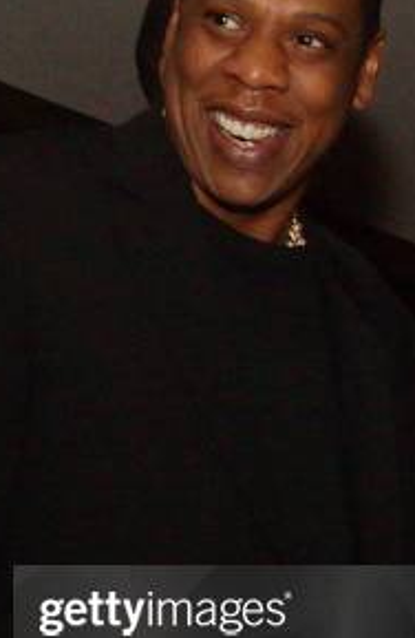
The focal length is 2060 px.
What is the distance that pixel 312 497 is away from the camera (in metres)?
1.52

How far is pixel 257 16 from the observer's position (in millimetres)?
1621

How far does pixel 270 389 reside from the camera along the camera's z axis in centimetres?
154

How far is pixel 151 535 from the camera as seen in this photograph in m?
1.44

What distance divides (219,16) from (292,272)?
0.21 meters

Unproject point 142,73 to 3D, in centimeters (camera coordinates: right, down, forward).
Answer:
(-7, -25, 209)

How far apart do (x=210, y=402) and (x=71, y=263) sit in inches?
5.6

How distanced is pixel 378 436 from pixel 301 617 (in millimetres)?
190

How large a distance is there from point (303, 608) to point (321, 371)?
201 mm

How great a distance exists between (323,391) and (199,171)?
208 millimetres

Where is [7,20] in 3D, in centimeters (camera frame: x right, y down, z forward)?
(-48, -72, 497)

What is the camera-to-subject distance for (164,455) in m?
1.47

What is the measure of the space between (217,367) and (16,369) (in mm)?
169

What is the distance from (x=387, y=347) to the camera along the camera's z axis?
1.71m

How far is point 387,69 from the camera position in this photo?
17.2 feet

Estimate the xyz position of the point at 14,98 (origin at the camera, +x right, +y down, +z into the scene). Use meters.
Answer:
(-0.51, -0.58, 5.44)

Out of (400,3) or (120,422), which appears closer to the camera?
(120,422)

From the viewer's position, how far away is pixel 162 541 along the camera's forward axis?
145 centimetres

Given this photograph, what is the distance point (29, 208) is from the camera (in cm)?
150

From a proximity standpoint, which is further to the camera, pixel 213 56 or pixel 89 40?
pixel 89 40
